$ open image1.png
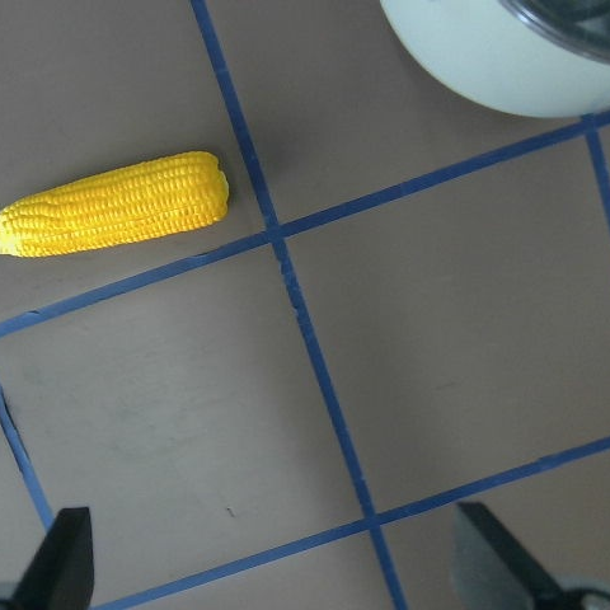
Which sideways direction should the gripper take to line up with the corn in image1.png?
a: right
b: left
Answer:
b
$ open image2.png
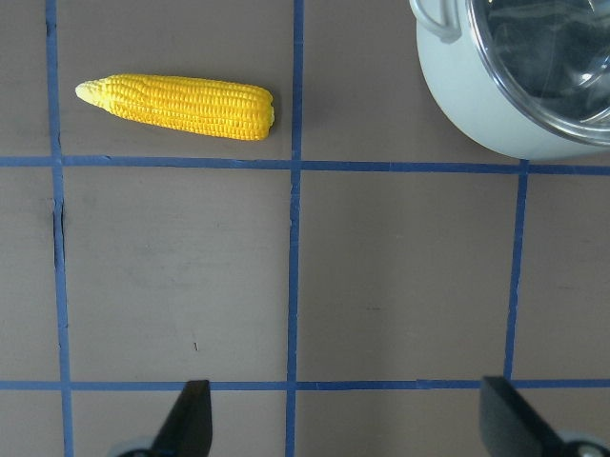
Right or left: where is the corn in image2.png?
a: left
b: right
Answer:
a
